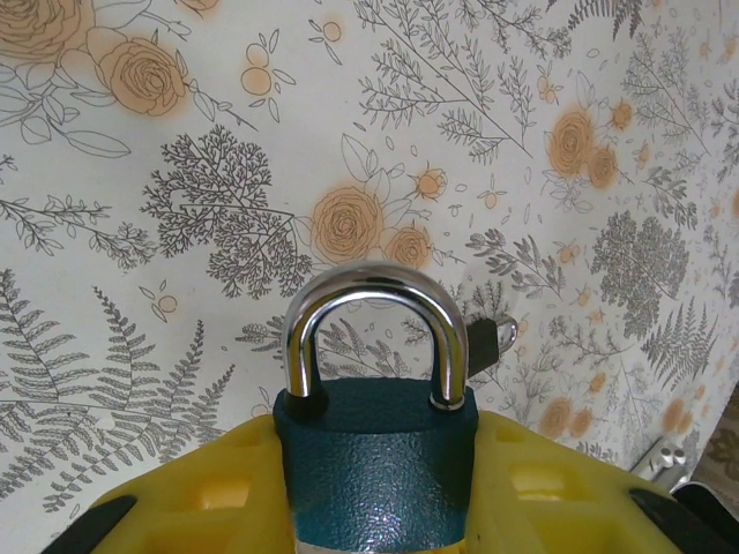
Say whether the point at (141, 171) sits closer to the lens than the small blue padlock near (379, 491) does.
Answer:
No
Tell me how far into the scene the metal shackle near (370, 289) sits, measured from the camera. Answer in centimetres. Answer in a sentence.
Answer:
The camera sees the metal shackle near (370, 289) at a depth of 7.6 centimetres.
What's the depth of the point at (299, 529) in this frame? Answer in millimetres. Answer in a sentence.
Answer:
The z-distance from the camera to the point at (299, 529) is 85 millimetres.
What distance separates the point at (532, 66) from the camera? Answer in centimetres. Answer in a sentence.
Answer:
The estimated depth of the point at (532, 66) from the camera is 26.5 centimetres.
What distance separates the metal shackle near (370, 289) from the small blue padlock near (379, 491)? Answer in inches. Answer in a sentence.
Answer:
The actual distance between the metal shackle near (370, 289) and the small blue padlock near (379, 491) is close to 1.5 inches.
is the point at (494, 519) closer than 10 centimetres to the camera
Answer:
Yes
